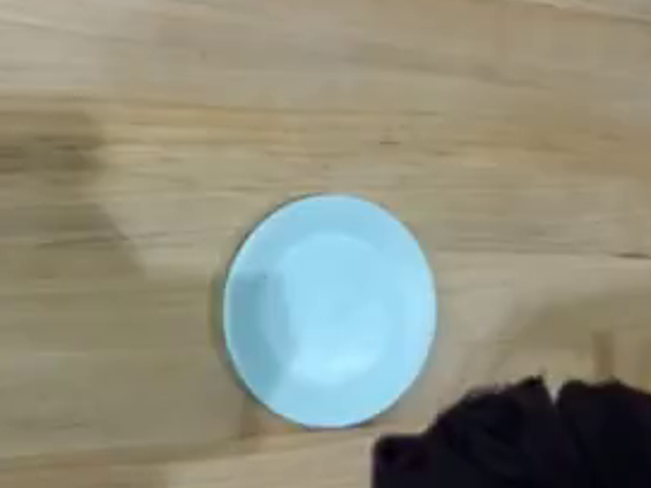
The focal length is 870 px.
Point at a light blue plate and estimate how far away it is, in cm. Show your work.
Pixel: (330, 282)
Endpoints: (330, 195), (330, 426)
Apparent size = 426 - 195 = 231 px
Actual size ≈ 11.4 cm
Distance from the camera = focal length * actual size / apparent size = 870 * 11.4 / 231 = 42.9 cm
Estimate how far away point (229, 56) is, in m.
0.408
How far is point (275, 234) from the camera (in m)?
0.418
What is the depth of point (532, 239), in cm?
49.1
